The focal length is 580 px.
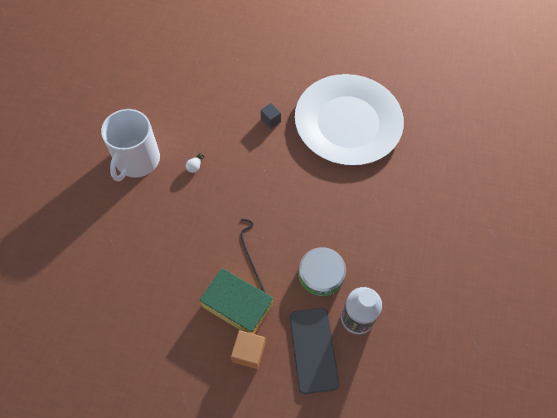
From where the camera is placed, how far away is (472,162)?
1187 mm

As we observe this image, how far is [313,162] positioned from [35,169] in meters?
0.556

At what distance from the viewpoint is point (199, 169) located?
117.1 centimetres

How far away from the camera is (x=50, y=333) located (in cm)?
102.3

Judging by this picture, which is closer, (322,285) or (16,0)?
(322,285)

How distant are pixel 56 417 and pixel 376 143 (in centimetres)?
77.7

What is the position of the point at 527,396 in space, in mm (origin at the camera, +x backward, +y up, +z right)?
(-984, -322, 430)

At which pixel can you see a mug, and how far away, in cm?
(128, 135), 117.7 cm

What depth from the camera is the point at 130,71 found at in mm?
1276

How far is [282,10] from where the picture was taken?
1.363 metres

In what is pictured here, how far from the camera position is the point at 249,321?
3.264 feet

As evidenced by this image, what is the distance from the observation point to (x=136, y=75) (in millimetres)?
1272

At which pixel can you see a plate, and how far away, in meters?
(349, 119), 1.225 meters

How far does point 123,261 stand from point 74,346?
0.170m

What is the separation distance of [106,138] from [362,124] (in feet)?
1.700

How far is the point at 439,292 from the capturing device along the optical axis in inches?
41.88

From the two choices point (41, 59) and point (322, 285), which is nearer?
point (322, 285)

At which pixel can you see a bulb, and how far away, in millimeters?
(194, 163), 1146 millimeters

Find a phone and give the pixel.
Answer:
(313, 351)

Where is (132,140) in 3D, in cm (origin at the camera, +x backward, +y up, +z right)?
(-119.4, 14.0, -29.9)
